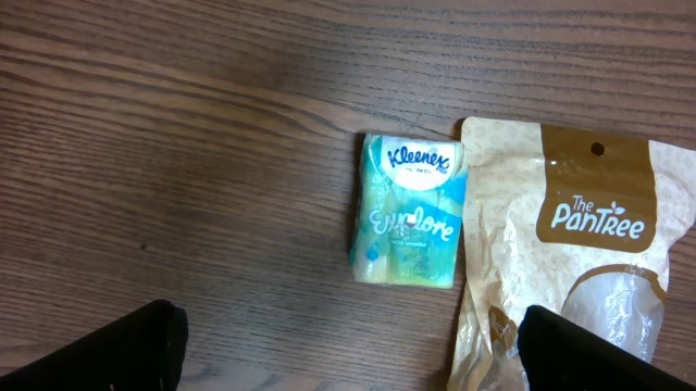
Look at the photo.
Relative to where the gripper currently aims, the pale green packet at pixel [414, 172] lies 3 cm right and 1 cm up.
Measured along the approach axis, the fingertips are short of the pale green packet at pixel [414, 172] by 9 cm.
